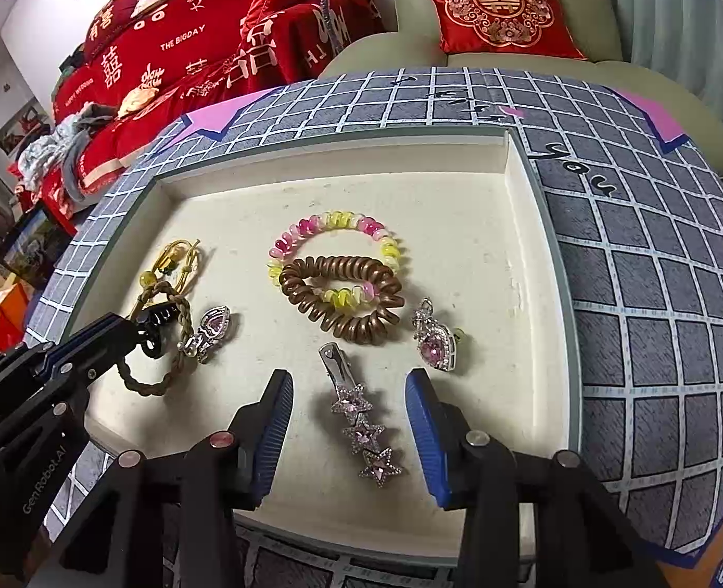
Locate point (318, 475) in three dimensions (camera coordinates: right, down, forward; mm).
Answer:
(-17, 74, 116)

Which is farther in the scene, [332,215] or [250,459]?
[332,215]

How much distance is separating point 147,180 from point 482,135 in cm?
36.7

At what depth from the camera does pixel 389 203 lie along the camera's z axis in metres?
0.188

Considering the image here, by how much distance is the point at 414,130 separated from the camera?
179 millimetres

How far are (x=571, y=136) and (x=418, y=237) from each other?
0.587 ft

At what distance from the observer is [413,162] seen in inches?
7.61

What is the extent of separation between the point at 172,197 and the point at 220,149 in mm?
81

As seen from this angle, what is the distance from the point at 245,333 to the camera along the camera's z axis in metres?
0.158

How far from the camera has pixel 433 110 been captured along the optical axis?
246 millimetres

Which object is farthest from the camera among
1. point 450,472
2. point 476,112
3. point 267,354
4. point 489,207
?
point 476,112

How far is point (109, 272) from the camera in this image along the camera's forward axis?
0.192 meters

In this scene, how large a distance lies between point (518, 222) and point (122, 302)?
10.89 inches

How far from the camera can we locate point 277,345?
151 mm

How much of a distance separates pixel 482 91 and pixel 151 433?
0.385 meters

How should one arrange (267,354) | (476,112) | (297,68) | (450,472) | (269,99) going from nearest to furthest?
(450,472), (267,354), (476,112), (269,99), (297,68)

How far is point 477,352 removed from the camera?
13.1cm

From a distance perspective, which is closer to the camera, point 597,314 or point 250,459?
point 250,459

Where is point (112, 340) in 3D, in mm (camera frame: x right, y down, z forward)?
(-122, 22, 122)

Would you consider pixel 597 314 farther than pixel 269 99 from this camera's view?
No

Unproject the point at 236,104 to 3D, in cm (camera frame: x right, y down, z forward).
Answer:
(-17.3, -26.9, 37.2)

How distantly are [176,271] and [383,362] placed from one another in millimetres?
157

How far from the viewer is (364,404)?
0.126 metres
